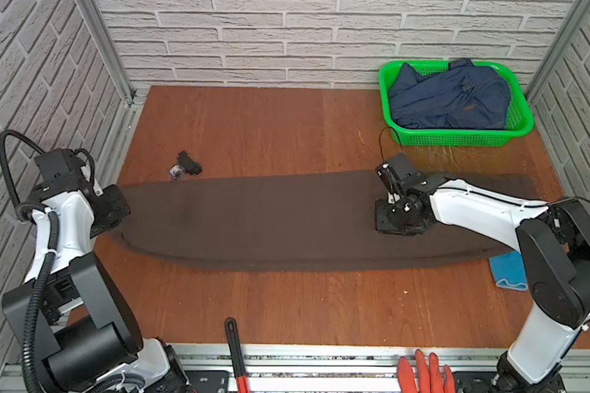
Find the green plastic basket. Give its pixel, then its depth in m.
(520, 121), 1.103 m
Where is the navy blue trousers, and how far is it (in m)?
(467, 95), 1.143 m
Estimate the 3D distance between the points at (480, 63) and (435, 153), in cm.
30.2
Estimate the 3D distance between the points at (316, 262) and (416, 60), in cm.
63.1
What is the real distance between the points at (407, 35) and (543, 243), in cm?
76.3
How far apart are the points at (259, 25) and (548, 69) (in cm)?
81.0
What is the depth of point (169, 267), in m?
0.899
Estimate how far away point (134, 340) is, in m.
0.452
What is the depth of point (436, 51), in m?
1.187
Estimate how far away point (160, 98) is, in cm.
123.6
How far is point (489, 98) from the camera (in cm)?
114.1
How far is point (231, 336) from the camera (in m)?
0.806
